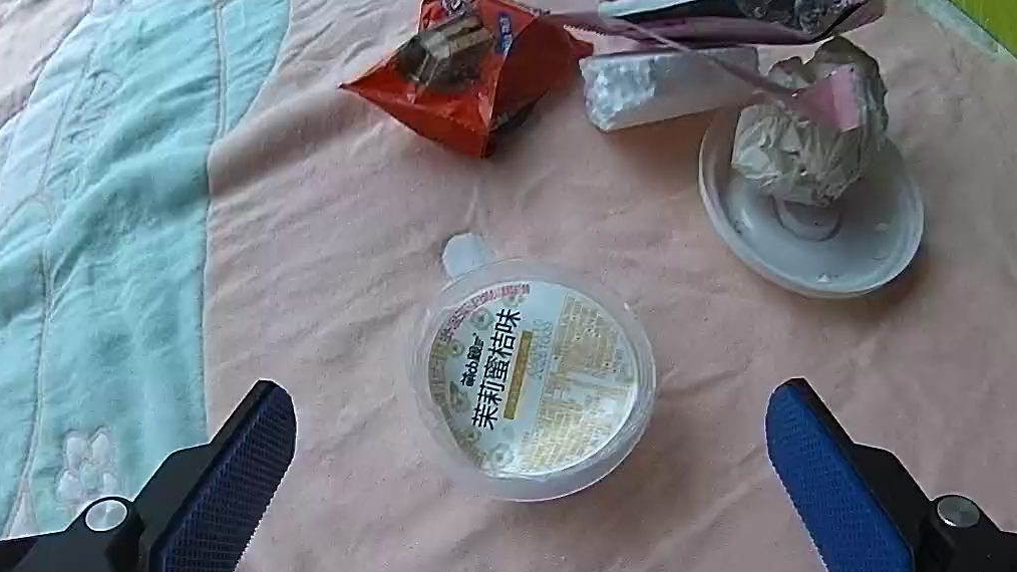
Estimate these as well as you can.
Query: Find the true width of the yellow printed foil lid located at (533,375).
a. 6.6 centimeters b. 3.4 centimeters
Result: a
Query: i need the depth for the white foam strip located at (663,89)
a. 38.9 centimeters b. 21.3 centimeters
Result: b
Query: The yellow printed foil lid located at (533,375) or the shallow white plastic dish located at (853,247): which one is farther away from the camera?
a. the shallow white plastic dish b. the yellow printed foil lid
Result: a
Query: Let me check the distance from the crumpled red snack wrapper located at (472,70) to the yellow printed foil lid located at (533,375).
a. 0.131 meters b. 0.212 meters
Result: a
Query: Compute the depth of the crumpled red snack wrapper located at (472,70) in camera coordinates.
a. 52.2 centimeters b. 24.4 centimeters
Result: b
